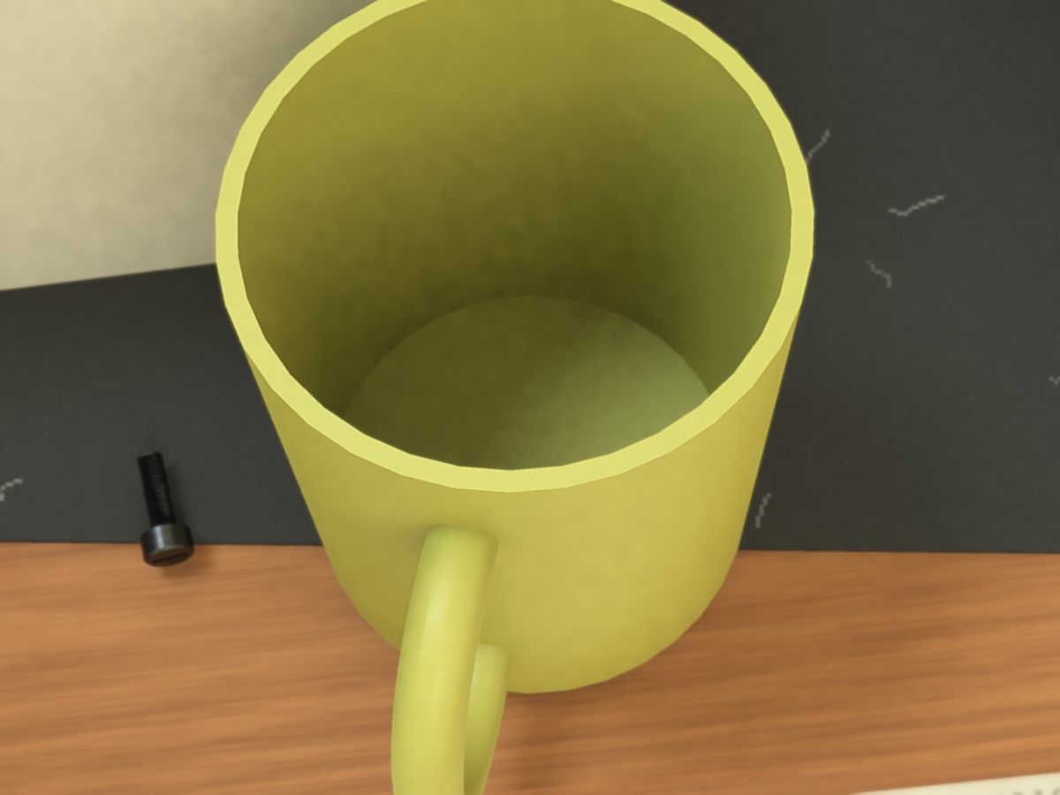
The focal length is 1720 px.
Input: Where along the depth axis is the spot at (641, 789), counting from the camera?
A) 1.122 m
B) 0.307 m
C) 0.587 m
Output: B
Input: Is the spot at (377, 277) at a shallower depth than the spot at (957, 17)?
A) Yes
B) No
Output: A
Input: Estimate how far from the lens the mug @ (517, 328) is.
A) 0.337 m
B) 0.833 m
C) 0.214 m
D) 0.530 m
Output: A
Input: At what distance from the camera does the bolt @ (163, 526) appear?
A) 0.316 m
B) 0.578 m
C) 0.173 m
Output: A
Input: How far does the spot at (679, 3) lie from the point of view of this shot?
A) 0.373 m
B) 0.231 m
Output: A
